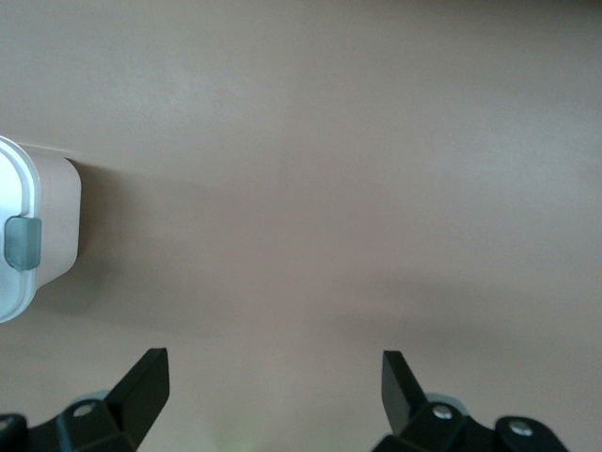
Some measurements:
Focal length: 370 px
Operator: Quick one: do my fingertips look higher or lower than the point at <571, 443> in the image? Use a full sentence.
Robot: The fingertips are higher in the image.
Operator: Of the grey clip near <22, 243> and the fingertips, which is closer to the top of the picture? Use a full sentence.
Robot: The grey clip near <22, 243> is closer to the top edge than the fingertips.
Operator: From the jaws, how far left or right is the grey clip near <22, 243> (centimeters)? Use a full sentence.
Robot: The left-right offset of the grey clip near <22, 243> with respect to the end effector is 32.5 centimeters left.
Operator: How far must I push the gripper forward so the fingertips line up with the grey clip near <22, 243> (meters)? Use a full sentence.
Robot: In the pointing direction, the distance still to close between the jaws and the grey clip near <22, 243> is 0.275 meters.
